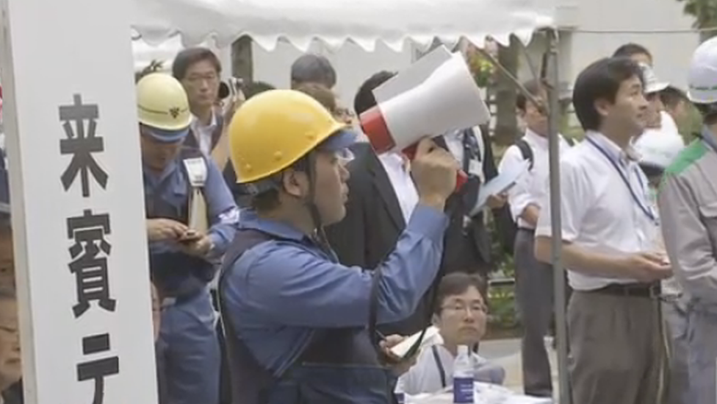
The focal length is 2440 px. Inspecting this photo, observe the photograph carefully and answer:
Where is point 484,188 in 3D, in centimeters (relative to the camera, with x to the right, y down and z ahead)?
(60, -7, 1163)

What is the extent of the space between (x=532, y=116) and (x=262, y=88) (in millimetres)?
1823

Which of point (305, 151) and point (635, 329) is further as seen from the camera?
point (635, 329)

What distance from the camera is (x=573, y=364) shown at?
32.2ft

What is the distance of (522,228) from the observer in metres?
12.7

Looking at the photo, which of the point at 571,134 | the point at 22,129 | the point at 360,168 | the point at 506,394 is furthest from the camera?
the point at 571,134

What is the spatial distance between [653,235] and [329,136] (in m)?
3.66

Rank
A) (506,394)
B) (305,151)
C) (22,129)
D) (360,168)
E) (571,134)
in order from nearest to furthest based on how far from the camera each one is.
1. (22,129)
2. (305,151)
3. (506,394)
4. (360,168)
5. (571,134)

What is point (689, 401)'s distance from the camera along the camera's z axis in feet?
31.0

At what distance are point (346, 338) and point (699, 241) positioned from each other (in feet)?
10.3

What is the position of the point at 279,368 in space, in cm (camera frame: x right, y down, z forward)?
(-20, 41, 602)

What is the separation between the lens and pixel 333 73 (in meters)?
12.3

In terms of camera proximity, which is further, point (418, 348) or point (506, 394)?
point (506, 394)

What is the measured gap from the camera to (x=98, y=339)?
491cm

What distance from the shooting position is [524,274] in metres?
12.5

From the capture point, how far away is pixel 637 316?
31.3 feet

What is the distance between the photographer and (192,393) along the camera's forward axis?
9330 millimetres

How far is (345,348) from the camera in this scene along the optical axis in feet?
19.7

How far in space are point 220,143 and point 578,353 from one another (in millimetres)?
2348

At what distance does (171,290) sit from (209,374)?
1.46 feet

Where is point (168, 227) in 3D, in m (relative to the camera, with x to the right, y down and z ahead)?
(-0.68, 0.09, 8.75)

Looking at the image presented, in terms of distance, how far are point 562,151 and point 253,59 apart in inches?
189
